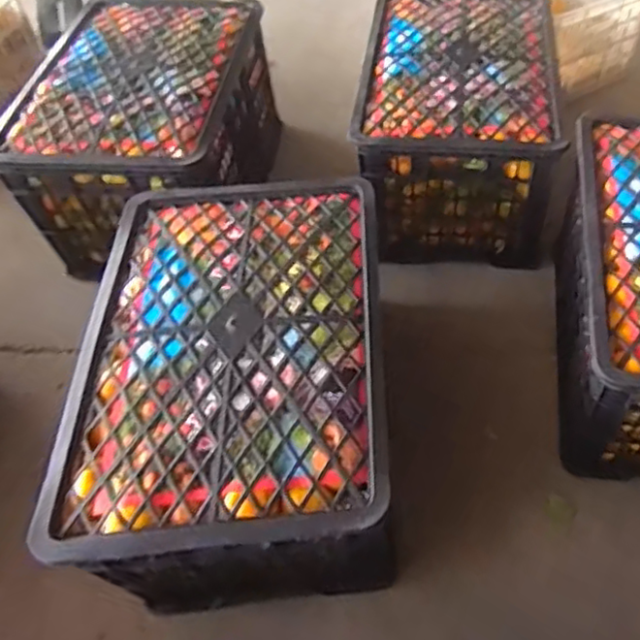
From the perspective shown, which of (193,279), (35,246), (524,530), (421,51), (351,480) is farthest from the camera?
(35,246)

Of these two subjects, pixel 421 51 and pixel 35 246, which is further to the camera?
pixel 35 246

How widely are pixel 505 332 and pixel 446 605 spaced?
43.8 centimetres

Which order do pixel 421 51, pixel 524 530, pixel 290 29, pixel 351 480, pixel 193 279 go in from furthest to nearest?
1. pixel 290 29
2. pixel 421 51
3. pixel 524 530
4. pixel 193 279
5. pixel 351 480

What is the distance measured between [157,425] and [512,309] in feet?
2.129

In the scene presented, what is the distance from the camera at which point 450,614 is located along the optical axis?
0.928 m

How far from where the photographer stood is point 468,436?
103.8cm

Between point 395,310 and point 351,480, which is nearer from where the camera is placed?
point 351,480

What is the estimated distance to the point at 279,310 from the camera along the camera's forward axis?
2.669 feet

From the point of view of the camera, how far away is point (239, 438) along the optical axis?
0.732 m

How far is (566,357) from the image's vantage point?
3.334ft

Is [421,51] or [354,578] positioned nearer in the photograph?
[354,578]

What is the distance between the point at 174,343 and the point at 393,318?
46.7 cm

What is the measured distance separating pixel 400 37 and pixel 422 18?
0.077 metres

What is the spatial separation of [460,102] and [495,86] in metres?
0.079

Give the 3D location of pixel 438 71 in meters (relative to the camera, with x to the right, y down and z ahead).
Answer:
(0.207, -0.437, 1.044)

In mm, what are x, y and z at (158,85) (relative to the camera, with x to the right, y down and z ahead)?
(-273, -408, 1112)

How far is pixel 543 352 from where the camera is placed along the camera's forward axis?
3.458ft

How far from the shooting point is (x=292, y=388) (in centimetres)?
75.3

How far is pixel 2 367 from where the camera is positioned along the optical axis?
4.174 feet

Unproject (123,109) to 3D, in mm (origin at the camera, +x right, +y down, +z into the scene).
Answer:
(-319, -355, 1085)

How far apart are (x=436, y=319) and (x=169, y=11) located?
810mm

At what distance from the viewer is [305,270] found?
0.844m
